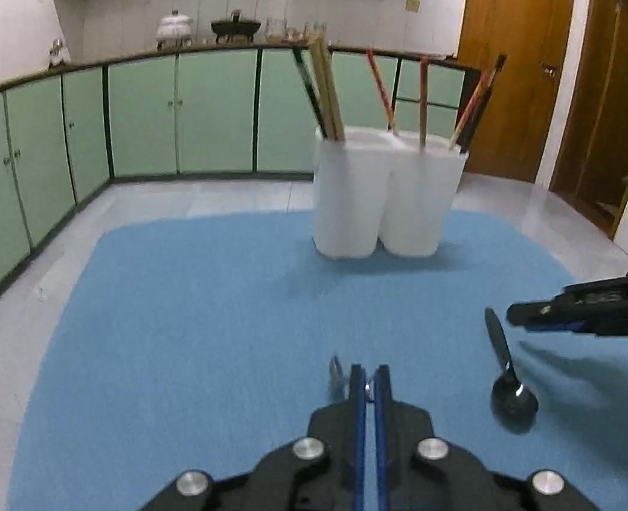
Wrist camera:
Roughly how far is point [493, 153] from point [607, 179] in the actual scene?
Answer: 108 cm
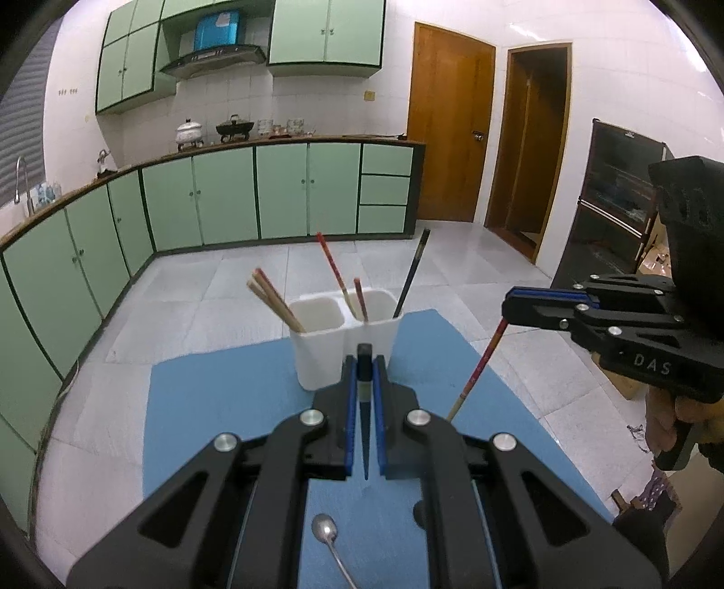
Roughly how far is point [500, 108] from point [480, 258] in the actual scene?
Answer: 158 cm
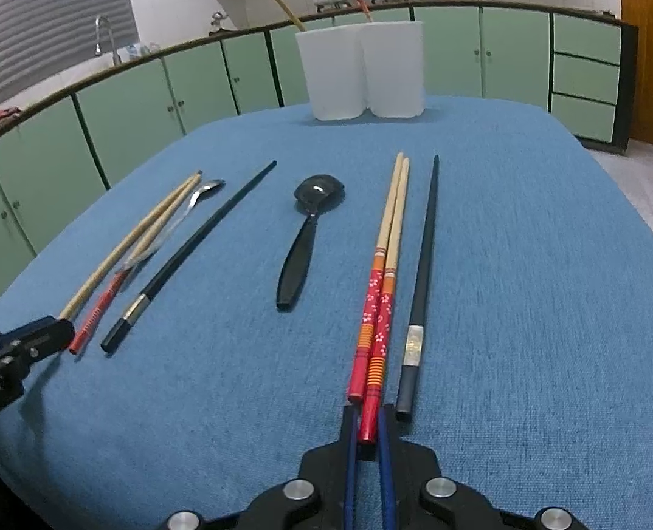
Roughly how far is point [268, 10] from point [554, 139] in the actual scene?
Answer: 298 cm
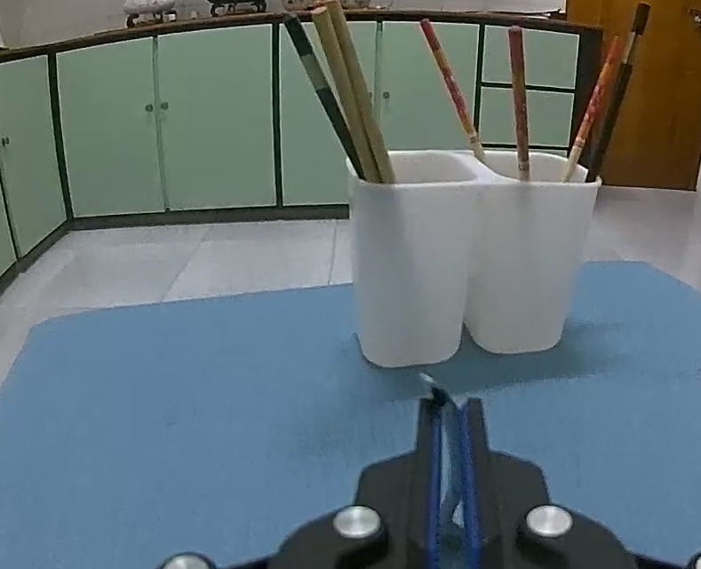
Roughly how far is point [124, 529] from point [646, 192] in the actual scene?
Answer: 280 cm
